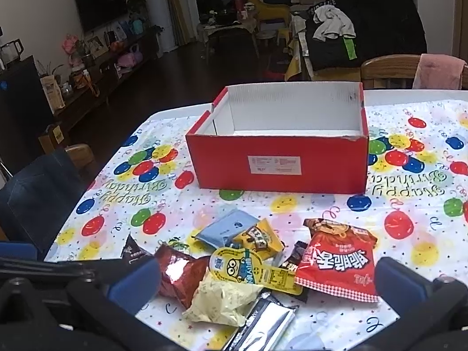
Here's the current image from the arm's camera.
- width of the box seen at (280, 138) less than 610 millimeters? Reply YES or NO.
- YES.
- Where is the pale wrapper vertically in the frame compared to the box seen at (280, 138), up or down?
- Down.
